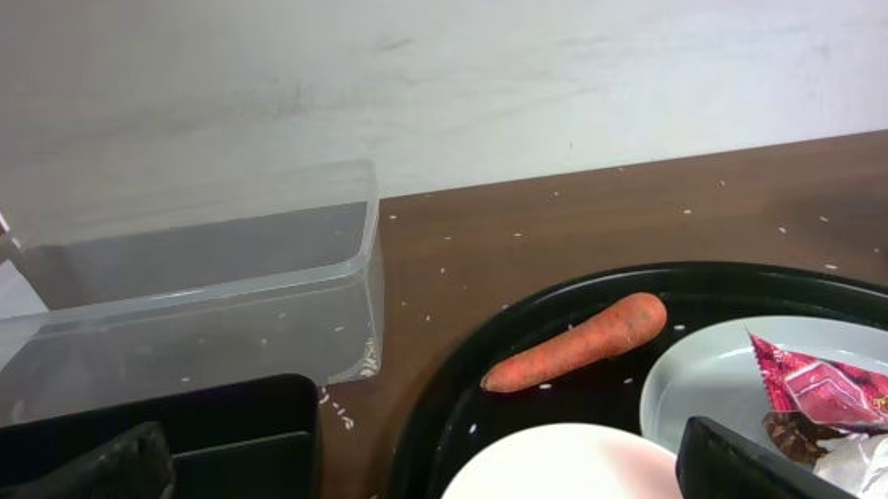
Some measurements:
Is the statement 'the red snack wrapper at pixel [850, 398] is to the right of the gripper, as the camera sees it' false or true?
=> true
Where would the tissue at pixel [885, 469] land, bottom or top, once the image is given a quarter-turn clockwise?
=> bottom
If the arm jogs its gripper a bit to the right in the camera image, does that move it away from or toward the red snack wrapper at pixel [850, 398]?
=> toward
